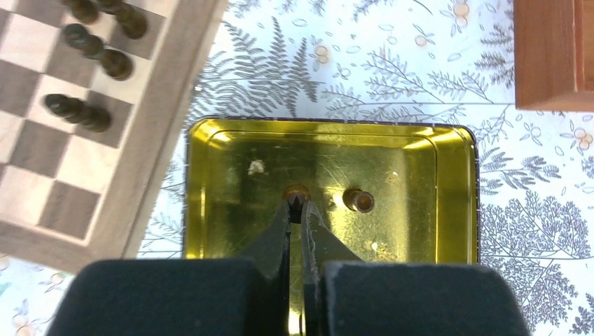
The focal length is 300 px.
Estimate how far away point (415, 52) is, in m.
0.233
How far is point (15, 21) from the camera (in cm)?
19.1
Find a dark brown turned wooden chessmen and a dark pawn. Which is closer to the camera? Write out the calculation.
Dark brown turned wooden chessmen: pixel (130, 19), depth ≈ 18.0 cm
Dark pawn: pixel (68, 108), depth ≈ 15.8 cm
Compare the depths: 15.8 < 18.0
Closer: dark pawn
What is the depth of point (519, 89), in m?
0.233
